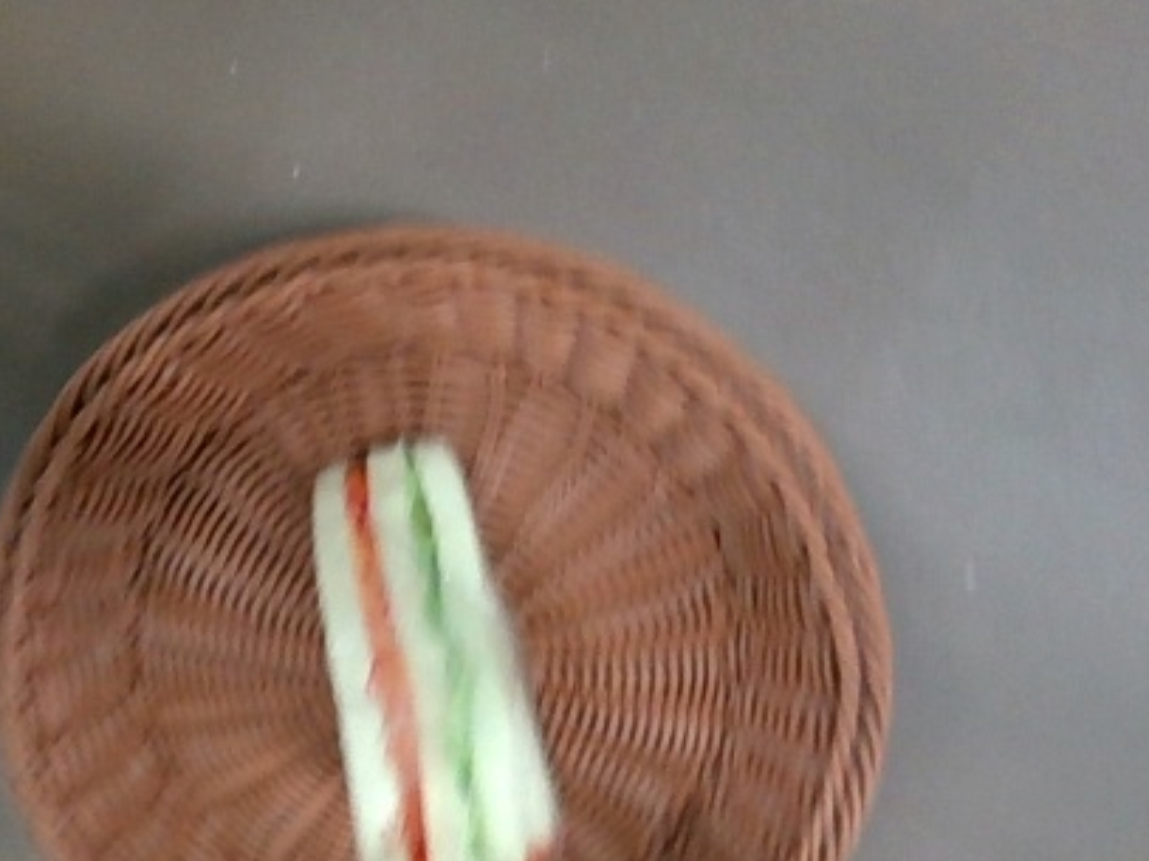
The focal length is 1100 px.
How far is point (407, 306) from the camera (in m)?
0.333
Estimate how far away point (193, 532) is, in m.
0.389
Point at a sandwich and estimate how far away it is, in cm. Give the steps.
Pixel: (427, 690)
Edge pixels: (337, 707), (523, 673)
Size in the image = sqrt((523 - 337)^2 + (707 - 673)^2) = 189 px
Actual size: about 5.5 cm
Distance from the camera = focal length * actual size / size in the image = 1100 * 5.5 / 189 = 32.0 cm
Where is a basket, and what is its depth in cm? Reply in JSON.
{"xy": [139, 430], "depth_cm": 35.7}
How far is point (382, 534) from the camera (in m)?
0.339
